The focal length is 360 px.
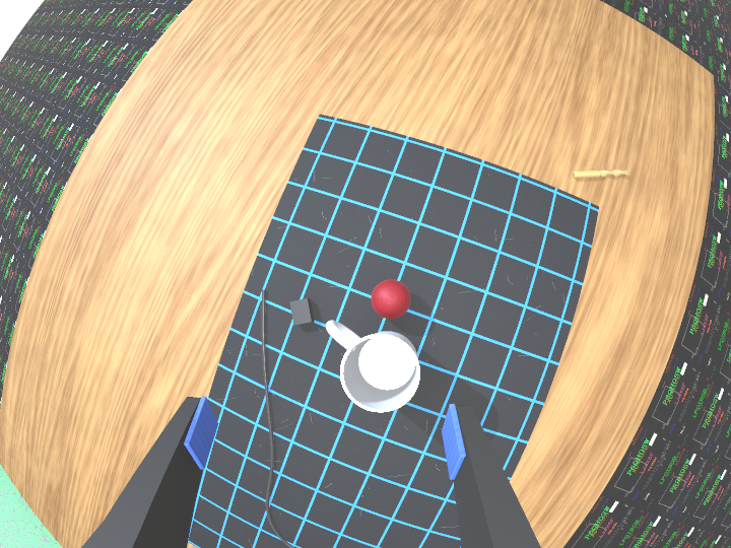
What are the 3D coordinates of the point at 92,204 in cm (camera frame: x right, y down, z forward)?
(-47.1, -12.0, 49.4)

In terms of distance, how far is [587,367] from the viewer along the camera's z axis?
36.8cm

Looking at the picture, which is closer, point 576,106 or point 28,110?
point 576,106

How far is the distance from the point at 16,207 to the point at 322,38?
2131 mm

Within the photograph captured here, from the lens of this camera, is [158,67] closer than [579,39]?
No

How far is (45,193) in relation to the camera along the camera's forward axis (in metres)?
1.327

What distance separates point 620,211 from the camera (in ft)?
1.266

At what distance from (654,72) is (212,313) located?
2.573ft

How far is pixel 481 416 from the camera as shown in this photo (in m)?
0.377

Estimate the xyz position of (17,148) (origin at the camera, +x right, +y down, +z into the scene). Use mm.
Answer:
(-2231, -804, 1452)

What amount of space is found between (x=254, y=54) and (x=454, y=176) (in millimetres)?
376

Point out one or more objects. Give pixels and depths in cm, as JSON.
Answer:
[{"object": "ball", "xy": [391, 298], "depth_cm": 36.6}, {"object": "block", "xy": [302, 312], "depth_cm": 40.7}, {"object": "mug", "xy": [377, 367], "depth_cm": 39.7}]

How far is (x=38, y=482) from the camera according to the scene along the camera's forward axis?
445mm

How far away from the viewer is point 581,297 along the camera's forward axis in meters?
0.380

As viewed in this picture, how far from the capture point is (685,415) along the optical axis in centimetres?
84.6

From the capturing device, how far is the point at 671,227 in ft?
1.221

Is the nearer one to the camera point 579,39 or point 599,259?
point 599,259

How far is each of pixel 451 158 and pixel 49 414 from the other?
2.648 feet
